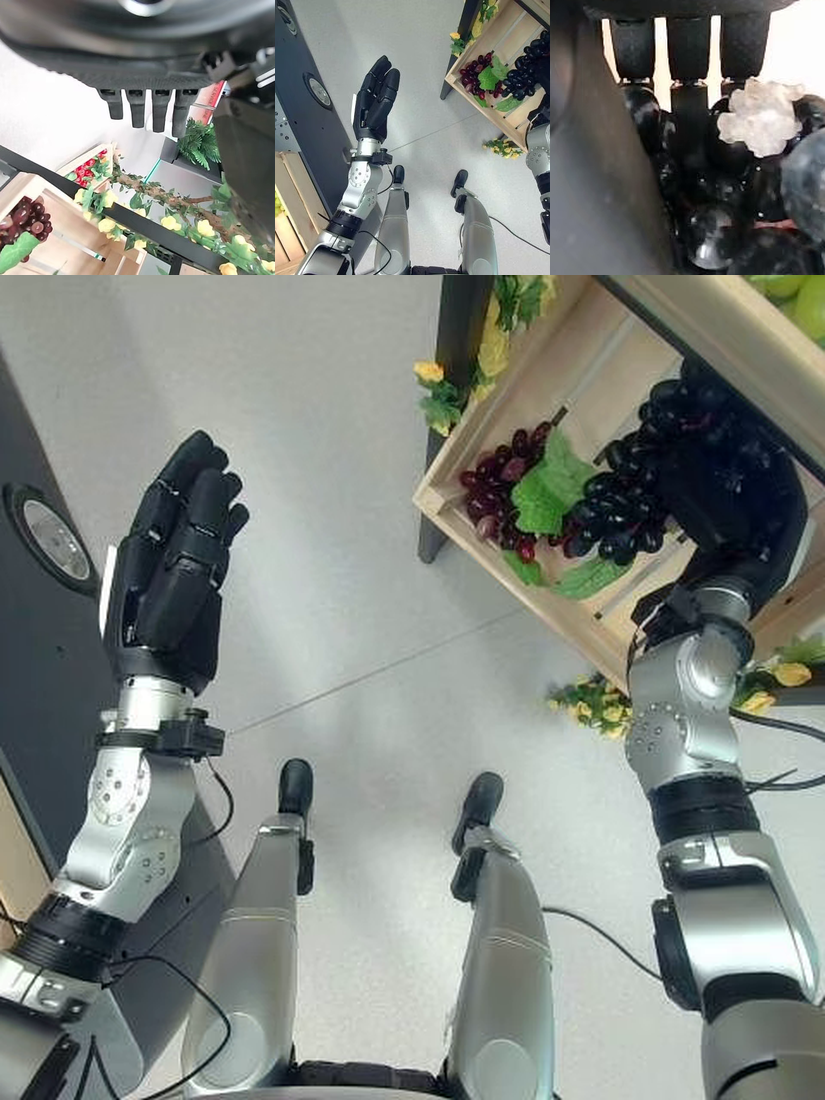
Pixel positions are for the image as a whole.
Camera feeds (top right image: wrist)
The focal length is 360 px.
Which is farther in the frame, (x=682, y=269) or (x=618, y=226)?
(x=682, y=269)

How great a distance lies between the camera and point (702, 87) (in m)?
0.127

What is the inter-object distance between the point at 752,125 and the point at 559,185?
0.192 feet

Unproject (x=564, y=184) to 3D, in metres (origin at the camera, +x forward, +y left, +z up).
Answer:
(0.061, 0.022, -0.008)

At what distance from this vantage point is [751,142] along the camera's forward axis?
102 millimetres

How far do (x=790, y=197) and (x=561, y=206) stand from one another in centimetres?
5.4

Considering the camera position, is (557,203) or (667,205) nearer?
(557,203)

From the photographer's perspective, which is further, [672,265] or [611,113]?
[672,265]

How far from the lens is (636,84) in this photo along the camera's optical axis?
0.128 m

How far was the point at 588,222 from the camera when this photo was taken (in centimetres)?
6.8

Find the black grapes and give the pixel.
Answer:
[818,235]

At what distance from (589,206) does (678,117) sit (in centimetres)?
5.8

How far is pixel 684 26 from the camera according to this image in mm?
117

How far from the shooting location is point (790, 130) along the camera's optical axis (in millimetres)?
99

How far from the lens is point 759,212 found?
3.85 inches

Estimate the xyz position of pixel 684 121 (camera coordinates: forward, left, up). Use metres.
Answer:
(0.117, 0.002, 0.005)

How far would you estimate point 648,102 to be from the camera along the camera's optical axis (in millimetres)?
117
